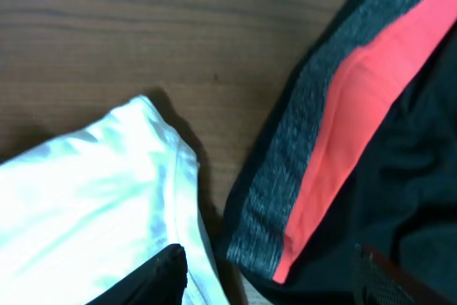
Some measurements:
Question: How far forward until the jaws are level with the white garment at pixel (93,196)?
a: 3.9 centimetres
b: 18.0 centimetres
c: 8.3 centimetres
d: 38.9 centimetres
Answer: c

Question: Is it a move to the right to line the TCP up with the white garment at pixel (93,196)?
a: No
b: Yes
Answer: a

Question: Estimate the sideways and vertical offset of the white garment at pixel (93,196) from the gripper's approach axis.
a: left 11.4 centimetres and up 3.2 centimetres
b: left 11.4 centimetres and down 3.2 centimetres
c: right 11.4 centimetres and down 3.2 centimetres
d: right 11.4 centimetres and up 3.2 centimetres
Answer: b

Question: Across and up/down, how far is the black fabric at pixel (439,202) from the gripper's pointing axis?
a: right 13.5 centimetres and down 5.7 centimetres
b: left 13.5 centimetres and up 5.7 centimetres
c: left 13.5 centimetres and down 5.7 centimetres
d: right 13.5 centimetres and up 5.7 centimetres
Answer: a

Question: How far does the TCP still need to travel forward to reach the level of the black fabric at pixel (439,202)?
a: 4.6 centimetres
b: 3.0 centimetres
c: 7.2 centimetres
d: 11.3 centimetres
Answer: d

